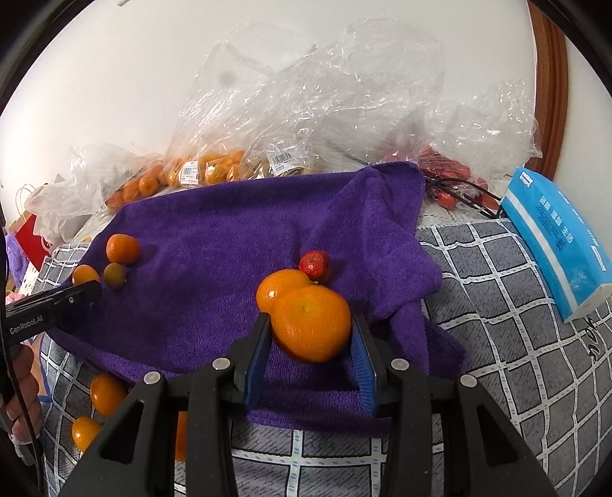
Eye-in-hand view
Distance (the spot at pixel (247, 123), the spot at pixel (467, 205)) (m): 0.310
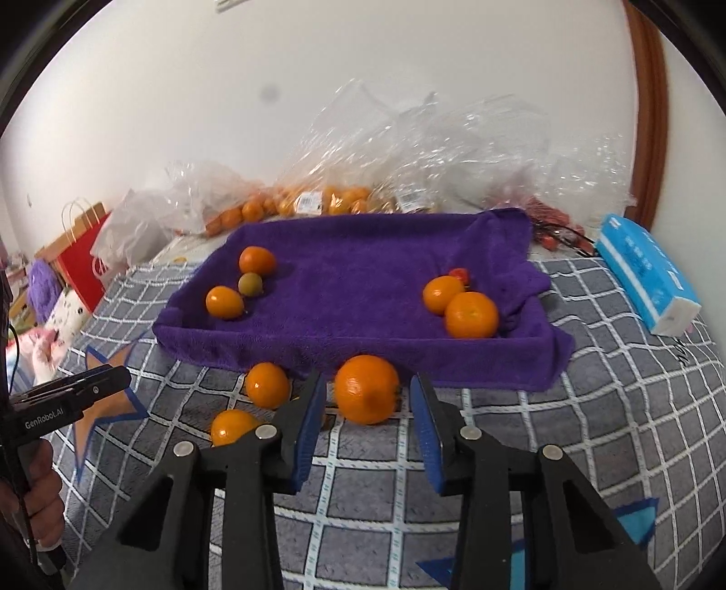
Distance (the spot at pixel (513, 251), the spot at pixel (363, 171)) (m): 0.266
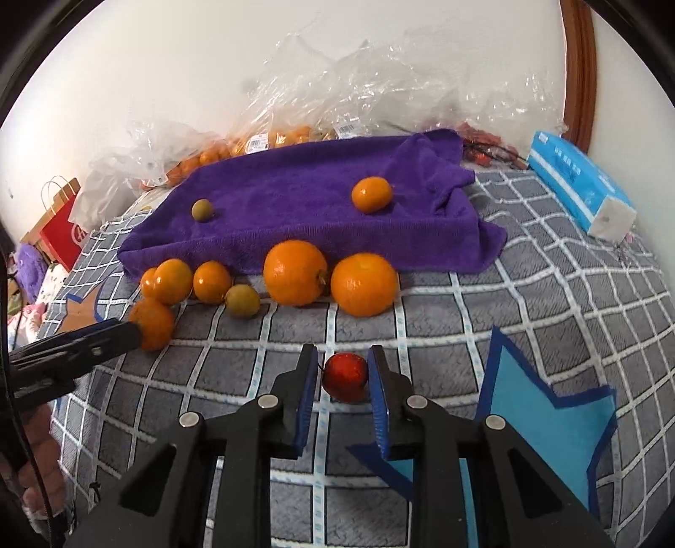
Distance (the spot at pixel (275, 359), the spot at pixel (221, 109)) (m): 0.543
